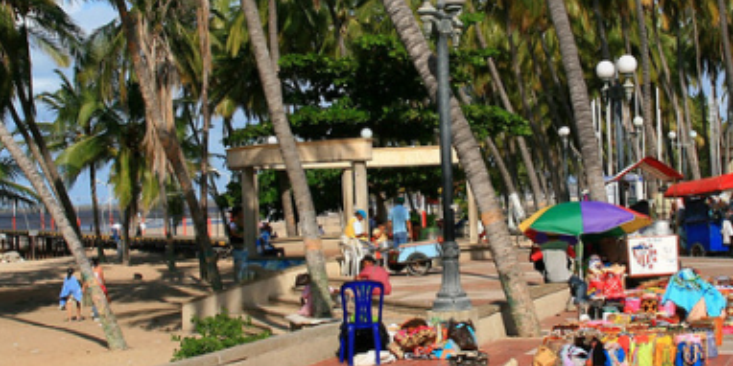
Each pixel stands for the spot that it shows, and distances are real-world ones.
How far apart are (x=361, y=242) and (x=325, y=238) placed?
54.5 feet

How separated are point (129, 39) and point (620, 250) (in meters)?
11.1

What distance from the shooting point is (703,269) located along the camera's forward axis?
2444cm

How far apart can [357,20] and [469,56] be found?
14756 millimetres

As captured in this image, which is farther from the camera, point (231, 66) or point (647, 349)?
point (231, 66)

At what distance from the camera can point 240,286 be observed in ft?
68.6

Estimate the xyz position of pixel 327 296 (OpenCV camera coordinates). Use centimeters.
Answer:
(-60, 175, 1784)

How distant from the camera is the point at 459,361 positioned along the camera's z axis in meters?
10.7

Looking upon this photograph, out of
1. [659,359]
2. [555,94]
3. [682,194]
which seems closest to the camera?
[659,359]

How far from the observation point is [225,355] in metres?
12.3

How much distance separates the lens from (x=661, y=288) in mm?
17204

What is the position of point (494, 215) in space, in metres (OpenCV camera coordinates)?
(1.69, 0.43, 15.00)

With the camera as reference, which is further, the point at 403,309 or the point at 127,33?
the point at 127,33

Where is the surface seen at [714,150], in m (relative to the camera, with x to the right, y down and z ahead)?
(15.02, -1.39, 48.27)

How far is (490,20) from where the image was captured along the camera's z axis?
51.9 meters

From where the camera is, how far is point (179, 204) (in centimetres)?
5633

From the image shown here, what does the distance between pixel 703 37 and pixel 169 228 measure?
114 ft

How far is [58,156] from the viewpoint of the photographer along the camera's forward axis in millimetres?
51720

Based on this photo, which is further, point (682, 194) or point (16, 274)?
point (16, 274)

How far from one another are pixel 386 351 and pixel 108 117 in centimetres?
3514

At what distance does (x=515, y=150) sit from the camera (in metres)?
67.8

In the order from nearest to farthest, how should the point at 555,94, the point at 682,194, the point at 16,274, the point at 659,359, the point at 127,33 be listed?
1. the point at 659,359
2. the point at 127,33
3. the point at 682,194
4. the point at 16,274
5. the point at 555,94

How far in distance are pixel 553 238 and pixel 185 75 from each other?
2480 centimetres
